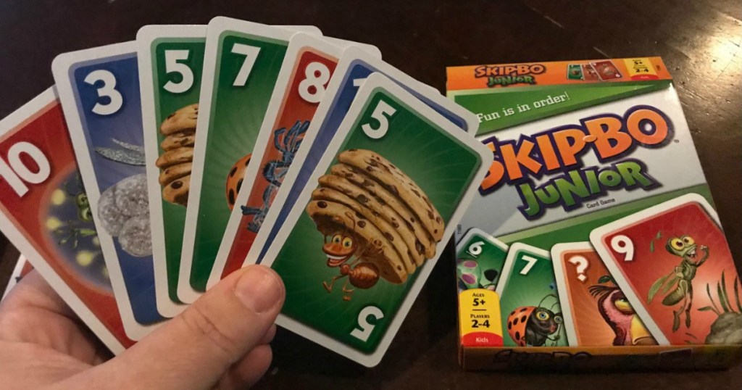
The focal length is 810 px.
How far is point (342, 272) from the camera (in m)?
0.269
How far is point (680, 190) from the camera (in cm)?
29.3
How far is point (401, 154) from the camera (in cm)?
27.1
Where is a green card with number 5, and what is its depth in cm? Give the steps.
Pixel: (374, 220)
Edges: (320, 343), (425, 105)
Apparent span = sqrt((425 - 320)^2 + (343 - 105)^2) = 260 px
True span: about 8.7 cm
Depth = focal length * true span / apparent span = 810 * 8.7 / 260 = 27.1 cm
